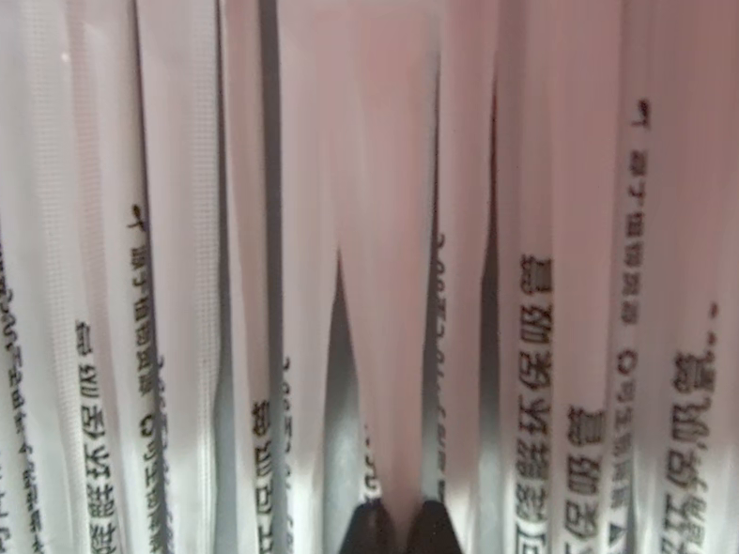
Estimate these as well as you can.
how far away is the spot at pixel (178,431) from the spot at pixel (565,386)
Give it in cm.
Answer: I'd say 6.9 cm.
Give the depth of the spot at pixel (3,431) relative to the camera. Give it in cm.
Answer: Close to 12.8 cm.
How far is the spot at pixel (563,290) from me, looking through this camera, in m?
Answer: 0.101 m from the camera.
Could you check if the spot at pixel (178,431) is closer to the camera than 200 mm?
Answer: Yes.
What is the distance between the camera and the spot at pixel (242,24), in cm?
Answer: Around 9.9 cm.
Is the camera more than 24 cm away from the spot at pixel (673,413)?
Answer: No.
